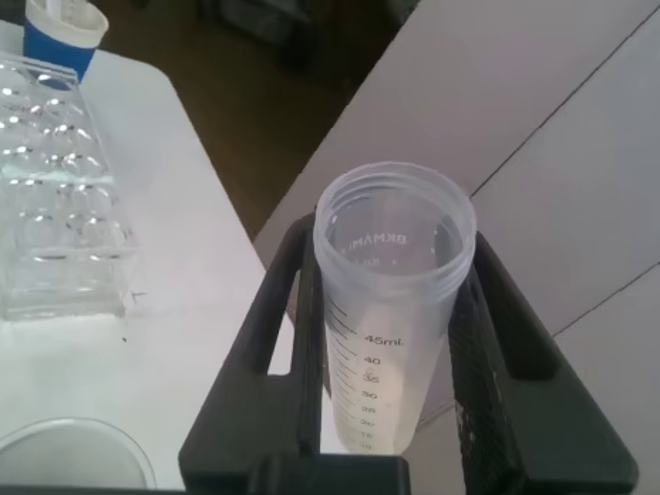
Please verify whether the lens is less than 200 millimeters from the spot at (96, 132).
No.

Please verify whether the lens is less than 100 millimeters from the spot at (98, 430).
No.

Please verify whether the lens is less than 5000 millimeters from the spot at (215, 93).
Yes.

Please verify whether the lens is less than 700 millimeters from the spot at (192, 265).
Yes.

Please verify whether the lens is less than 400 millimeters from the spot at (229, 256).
No.

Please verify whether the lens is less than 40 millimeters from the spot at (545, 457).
No.

